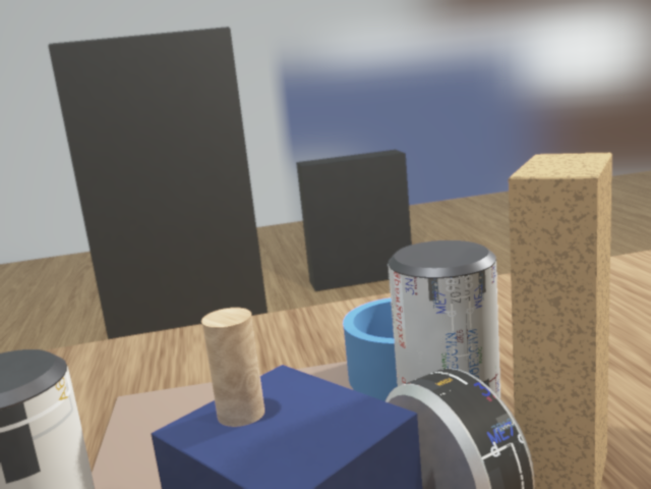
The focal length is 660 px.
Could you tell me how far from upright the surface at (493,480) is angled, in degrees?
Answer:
16
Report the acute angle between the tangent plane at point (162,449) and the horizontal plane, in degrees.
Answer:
90
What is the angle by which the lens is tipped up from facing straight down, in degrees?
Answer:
74
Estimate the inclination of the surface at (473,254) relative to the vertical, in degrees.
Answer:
90
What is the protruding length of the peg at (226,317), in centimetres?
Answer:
5.2
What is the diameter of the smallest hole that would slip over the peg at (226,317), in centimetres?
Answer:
2.4
